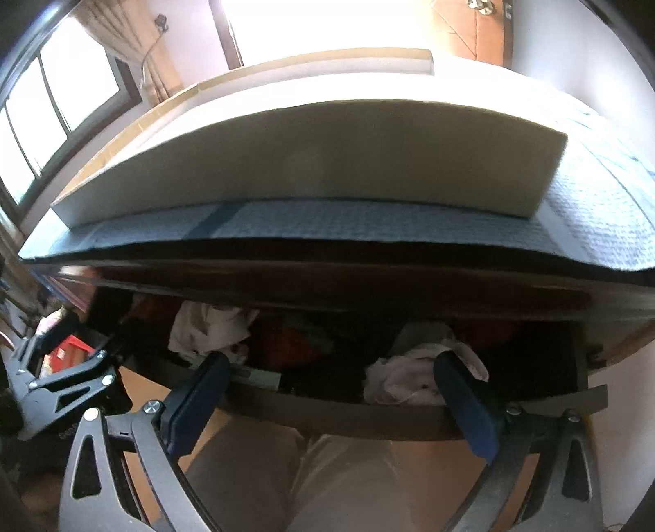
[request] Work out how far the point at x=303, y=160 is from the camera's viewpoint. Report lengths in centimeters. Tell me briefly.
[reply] 6.7 cm, roughly.
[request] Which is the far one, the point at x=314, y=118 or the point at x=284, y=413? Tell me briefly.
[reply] It's the point at x=284, y=413.
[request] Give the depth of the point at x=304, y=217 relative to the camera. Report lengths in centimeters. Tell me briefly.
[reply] Approximately 7.0 cm.
